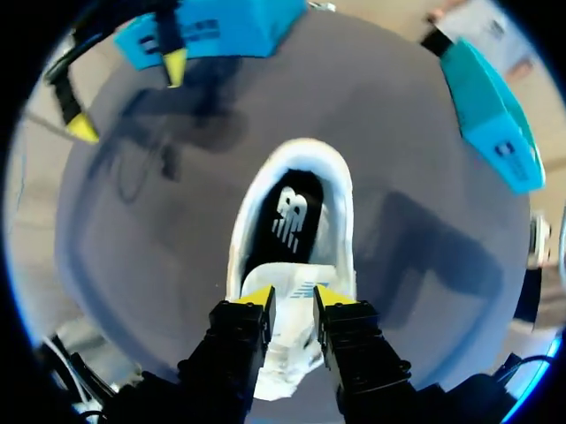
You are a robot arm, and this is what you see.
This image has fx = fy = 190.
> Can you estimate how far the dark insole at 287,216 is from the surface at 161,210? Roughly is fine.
18 centimetres.
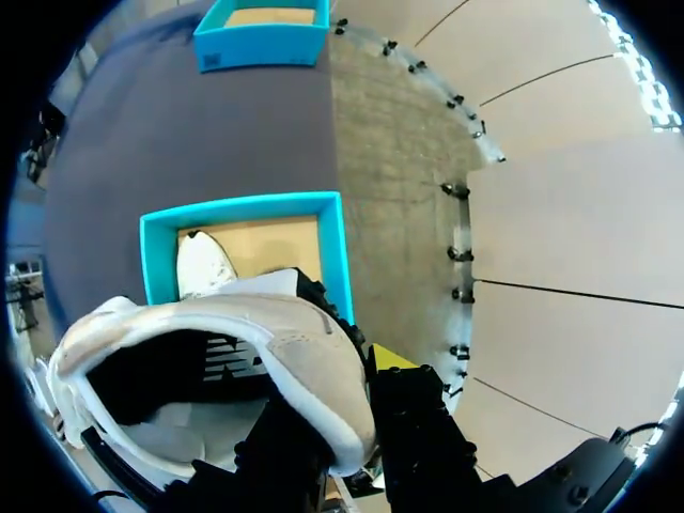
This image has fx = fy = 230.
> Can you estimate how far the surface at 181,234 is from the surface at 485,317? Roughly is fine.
177 centimetres.
